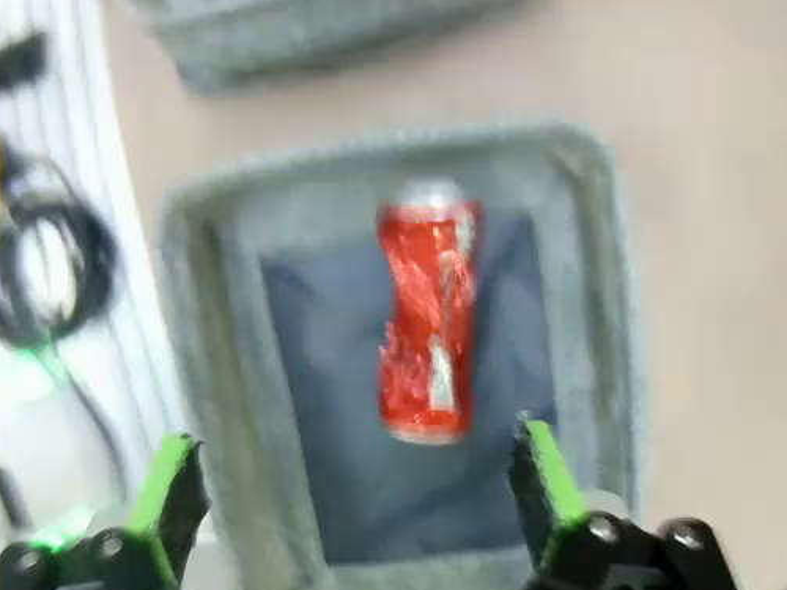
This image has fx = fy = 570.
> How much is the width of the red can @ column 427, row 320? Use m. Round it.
0.04m
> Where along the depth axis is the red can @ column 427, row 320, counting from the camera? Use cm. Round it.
29cm
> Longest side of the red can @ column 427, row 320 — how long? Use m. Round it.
0.14m
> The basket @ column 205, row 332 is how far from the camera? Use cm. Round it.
29cm
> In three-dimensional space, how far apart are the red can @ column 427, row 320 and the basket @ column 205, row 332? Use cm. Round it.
11cm
